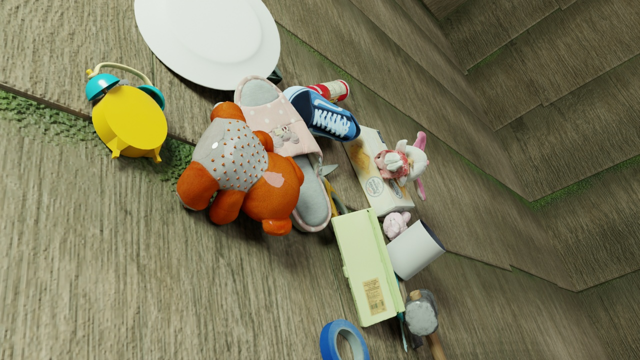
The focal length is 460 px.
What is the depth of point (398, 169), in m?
0.952
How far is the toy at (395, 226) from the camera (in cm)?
98.2
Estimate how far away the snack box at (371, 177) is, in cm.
103.4
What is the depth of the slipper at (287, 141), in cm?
73.6
